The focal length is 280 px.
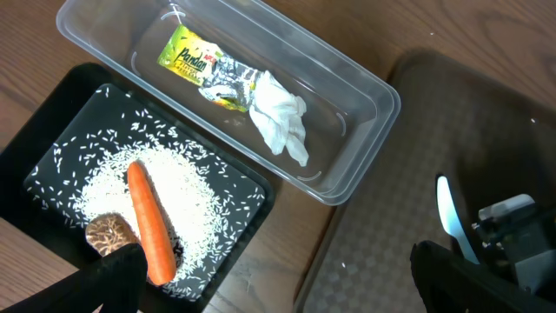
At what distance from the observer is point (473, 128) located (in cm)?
38.0

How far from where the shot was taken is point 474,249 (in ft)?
1.158

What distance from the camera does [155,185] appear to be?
0.338m

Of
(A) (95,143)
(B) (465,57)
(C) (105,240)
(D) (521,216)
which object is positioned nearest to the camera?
(D) (521,216)

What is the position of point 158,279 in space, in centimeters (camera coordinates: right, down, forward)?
(-13.3, 13.4, 30.7)

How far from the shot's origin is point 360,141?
31.7 centimetres

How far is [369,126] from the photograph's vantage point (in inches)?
12.35

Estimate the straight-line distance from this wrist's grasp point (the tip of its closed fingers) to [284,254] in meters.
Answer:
0.263

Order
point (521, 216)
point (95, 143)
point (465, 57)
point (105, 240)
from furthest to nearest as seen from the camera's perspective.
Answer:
point (465, 57) > point (95, 143) > point (105, 240) > point (521, 216)

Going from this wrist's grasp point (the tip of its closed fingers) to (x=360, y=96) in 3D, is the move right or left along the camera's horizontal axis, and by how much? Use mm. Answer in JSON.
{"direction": "right", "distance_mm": 90}

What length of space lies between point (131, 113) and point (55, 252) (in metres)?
0.180

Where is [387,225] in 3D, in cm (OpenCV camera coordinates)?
(13.5, 8.7, 35.7)

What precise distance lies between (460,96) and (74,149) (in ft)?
1.649

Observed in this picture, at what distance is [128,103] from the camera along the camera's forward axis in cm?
34.8

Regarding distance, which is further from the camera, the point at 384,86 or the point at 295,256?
the point at 295,256

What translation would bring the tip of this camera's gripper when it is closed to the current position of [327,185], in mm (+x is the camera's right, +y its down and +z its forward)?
(54, -1, 222)

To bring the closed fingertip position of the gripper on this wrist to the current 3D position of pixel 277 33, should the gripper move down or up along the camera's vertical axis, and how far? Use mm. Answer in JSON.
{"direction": "up", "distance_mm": 166}

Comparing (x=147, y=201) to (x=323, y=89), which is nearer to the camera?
(x=147, y=201)

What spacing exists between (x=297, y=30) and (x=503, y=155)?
32.7 cm

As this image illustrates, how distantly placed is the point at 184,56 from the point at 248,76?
0.091 metres

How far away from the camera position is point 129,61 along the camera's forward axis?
35.5 centimetres

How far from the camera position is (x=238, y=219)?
0.343 m

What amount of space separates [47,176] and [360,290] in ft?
1.321

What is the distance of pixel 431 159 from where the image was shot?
0.371m

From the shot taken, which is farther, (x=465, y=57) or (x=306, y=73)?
(x=465, y=57)

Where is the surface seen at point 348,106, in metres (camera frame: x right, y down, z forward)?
(0.086, -0.063, 0.356)

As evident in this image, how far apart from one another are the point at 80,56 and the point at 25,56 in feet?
0.212
